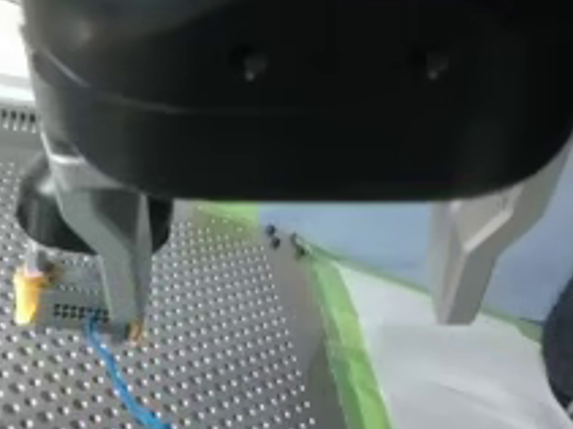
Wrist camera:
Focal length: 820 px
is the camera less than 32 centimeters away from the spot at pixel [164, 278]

No

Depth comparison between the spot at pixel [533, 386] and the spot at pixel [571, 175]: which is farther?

The spot at pixel [571, 175]

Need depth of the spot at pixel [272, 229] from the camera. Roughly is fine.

Approx. 90 centimeters

